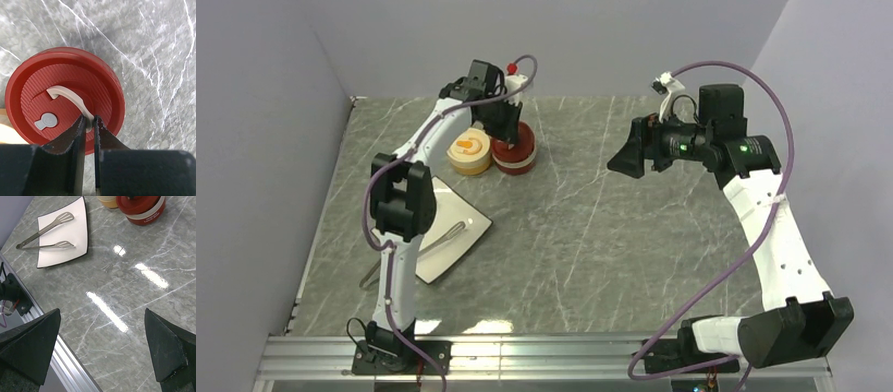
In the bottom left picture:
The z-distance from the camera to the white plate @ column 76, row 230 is 54.8 cm.
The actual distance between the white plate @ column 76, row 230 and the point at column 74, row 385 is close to 49.7 cm.
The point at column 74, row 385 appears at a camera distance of 48.5 cm.
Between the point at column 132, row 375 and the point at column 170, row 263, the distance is 30.6 cm.
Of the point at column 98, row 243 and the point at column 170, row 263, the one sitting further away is the point at column 98, row 243.
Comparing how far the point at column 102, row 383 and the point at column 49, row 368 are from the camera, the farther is the point at column 49, row 368.
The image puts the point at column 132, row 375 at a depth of 40.9 cm.
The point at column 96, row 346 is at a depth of 46.8 cm.
